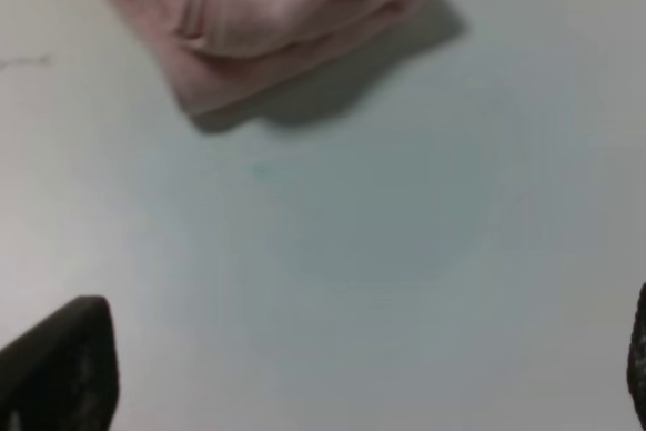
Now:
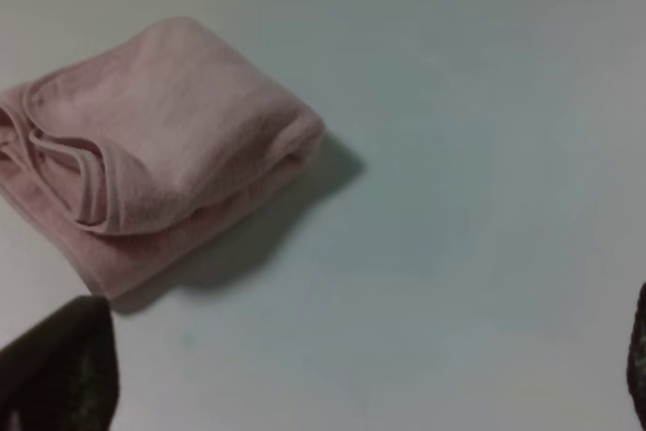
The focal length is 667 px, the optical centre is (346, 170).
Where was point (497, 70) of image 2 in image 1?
out of view
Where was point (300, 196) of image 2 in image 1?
[394, 48]
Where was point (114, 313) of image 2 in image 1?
[197, 129]
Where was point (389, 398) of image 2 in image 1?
[447, 262]
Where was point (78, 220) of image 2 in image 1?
[175, 30]
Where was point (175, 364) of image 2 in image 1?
[249, 188]
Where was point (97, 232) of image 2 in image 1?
[191, 46]
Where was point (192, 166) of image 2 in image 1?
out of view
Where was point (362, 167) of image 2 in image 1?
[464, 28]
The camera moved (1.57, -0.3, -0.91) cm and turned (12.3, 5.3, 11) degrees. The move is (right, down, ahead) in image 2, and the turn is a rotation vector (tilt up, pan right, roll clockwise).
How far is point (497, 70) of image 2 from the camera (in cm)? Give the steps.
In image 1: out of view, so can't triangulate
Depth by eye ≈ 52.4 cm
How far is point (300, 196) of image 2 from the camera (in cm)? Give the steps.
In image 1: (394, 48)
Lens distortion: small
With the camera's turn undone = (394, 48) rotated by (-12.3, -5.3, -11) degrees = (322, 191)
Parallax in x = 322 - 300 = 22 px
Pixels from centre = 322 - 346 = -24 px
Depth = (focal length × move right - pixels from centre × move ahead) / parallax = (667 × 1.57 - (-24) × (-0.91)) / 22 = (1047.19 - 21.84) / 22 = 1025.35 / 22 = 46.6 cm
